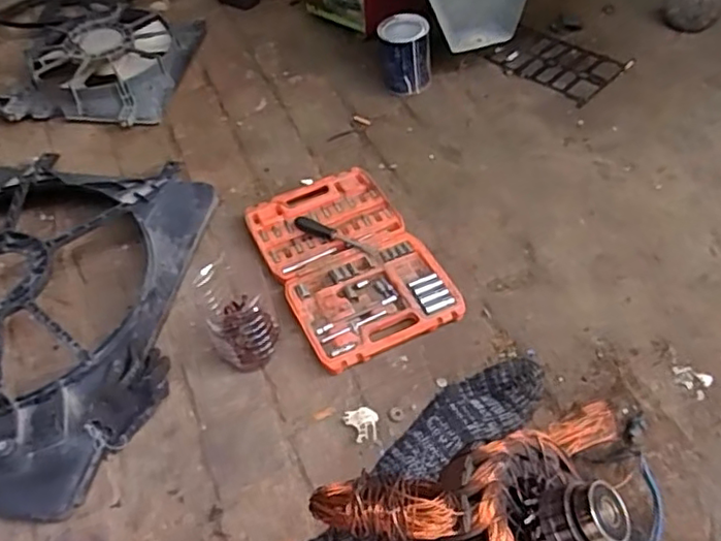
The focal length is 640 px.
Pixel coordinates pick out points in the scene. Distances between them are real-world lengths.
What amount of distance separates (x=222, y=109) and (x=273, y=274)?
0.500 m

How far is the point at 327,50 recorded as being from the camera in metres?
1.553

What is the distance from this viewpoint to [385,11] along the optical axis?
1.352m

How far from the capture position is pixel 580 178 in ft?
3.970

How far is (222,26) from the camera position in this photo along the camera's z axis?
1.618 m

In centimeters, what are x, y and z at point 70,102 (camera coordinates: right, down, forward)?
(-63.1, -36.5, 140.6)

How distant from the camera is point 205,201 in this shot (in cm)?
118.7

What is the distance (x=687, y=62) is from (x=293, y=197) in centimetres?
91.0

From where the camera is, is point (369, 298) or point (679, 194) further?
point (679, 194)

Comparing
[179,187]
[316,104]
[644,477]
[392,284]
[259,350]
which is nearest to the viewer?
[644,477]

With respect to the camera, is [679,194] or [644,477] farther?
[679,194]

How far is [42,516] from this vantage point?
855 millimetres

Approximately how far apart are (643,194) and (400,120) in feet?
1.628

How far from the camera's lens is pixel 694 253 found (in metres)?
1.066

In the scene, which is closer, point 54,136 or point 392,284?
point 392,284

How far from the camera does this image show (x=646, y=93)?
1343 mm

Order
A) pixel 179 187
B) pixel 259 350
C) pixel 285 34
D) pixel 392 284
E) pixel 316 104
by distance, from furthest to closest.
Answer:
pixel 285 34 > pixel 316 104 > pixel 179 187 > pixel 392 284 > pixel 259 350

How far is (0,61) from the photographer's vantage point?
1.605 m

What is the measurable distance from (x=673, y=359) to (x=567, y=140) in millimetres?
505

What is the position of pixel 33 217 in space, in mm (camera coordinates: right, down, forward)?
(-618, -100, 1219)

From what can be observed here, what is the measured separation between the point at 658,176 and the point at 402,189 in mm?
472

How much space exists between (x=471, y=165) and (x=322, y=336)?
0.476 meters

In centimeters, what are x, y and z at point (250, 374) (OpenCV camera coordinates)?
(-16.9, 15.9, 98.5)
